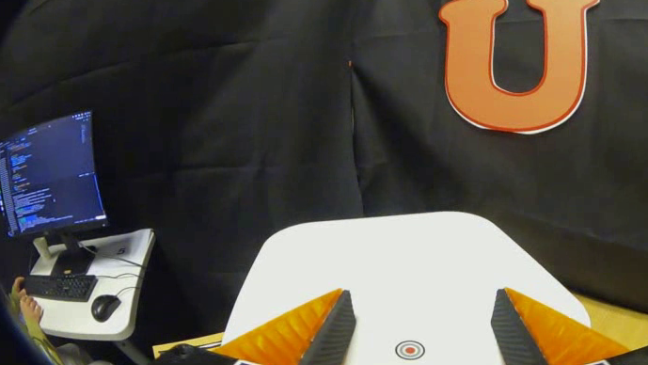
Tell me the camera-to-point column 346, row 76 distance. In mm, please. 718
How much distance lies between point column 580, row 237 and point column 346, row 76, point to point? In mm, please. 653
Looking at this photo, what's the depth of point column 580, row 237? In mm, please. 312
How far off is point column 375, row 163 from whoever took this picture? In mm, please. 717
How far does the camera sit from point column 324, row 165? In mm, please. 771
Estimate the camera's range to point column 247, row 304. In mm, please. 173
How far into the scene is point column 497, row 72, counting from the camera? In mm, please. 389
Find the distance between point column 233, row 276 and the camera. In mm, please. 868
